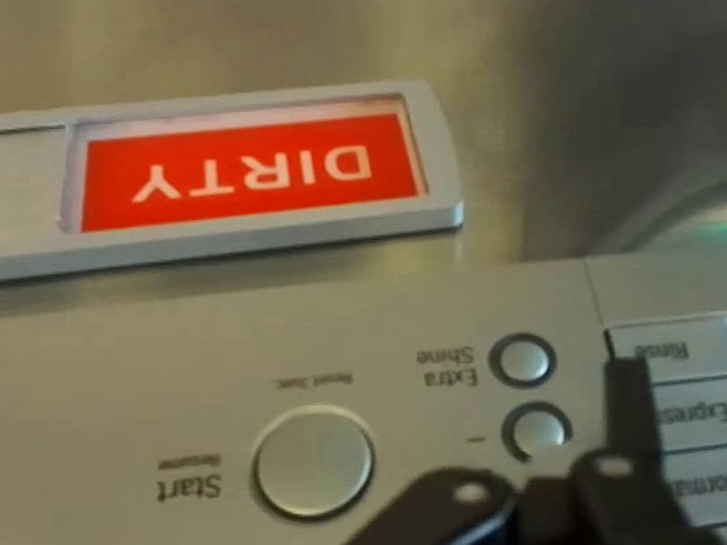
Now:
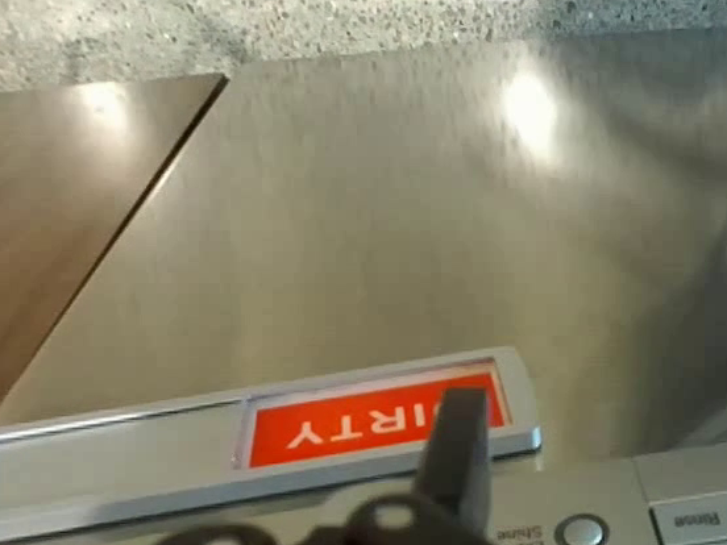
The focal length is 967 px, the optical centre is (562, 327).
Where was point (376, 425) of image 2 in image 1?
[250, 178]
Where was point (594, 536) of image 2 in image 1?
[538, 365]
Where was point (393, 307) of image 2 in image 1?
[266, 0]
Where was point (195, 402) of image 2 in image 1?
[0, 123]
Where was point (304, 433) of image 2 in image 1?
[155, 182]
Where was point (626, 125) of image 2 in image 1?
out of view
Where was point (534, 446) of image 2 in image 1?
[453, 225]
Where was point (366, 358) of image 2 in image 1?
[234, 74]
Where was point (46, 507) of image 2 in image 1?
out of view
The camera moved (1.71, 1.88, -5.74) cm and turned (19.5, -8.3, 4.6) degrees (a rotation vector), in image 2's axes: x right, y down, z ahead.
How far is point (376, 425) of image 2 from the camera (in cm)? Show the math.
Same point in image 1: (250, 178)
Lens distortion: small
Corrected for the turn = (250, 178) rotated by (-19.5, 8.3, -4.6) degrees = (400, 530)
Disparity in y = 530 - 425 = 105 px
Pixels from centre = 530 - 327 = 203 px
Depth = (focal length × move down - pixels from centre × move ahead) / disparity = (967 × 1.88 - 203 × (-5.74)) / 105 = (1817.96 - (-1165.22)) / 105 = 2983.18 / 105 = 28.4 cm
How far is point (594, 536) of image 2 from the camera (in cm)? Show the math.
Same point in image 1: (538, 365)
Lens distortion: small
Corrected for the turn = (538, 365) rotated by (-19.5, 8.3, -4.6) degrees = (701, 711)
Disparity in y = 711 - 536 = 175 px
Pixels from centre = 711 - 327 = 384 px
Depth = (focal length × move down - pixels from centre × move ahead) / disparity = (967 × 1.88 - 384 × (-5.74)) / 175 = (1817.96 - (-2204.16)) / 175 = 4022.12 / 175 = 23.0 cm
